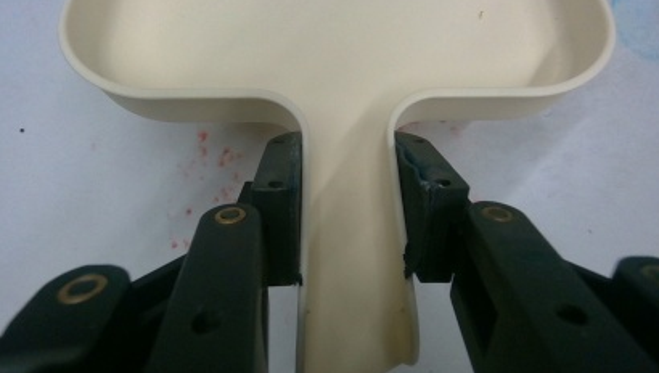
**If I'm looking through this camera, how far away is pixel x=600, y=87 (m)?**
It's 0.151m away.

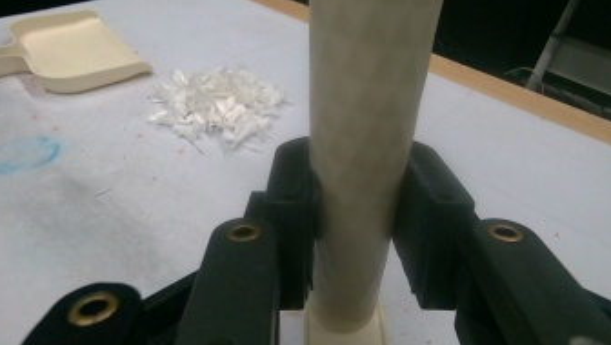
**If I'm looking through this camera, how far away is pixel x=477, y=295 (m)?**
It's 0.071m away.

